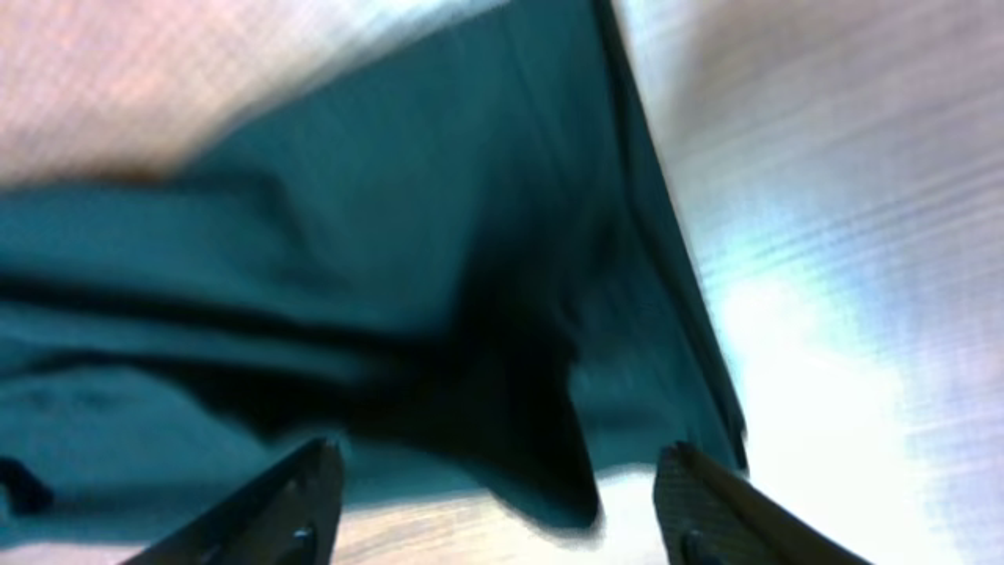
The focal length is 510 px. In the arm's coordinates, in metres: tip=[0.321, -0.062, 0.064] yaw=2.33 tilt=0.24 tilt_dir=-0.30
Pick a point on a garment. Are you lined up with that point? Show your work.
Garment: at (399, 283)
Where the gripper would land: (549, 274)
Gap right in the image ~ -0.049 m
Gap up in the image ~ -0.009 m
Image right, in the arm's axes = (cos(yaw), sin(yaw)) = (cos(2.33), sin(2.33)) = (-0.688, 0.725)
Image up, in the arm's axes = (-sin(yaw), cos(yaw)) = (-0.725, -0.688)
Move = gap right * image right + gap up * image up = -0.049 * (-0.688, 0.725) + (-0.009) * (-0.725, -0.688) = (0.040, -0.029) m
New position = tip + move = (0.321, -0.062) + (0.040, -0.029) = (0.361, -0.091) m
Distance to move = sqrt(0.040**2 + (-0.029)**2) = 0.049 m
Lined up (within 0.02 m)? 0.049 >= 0.02, so no
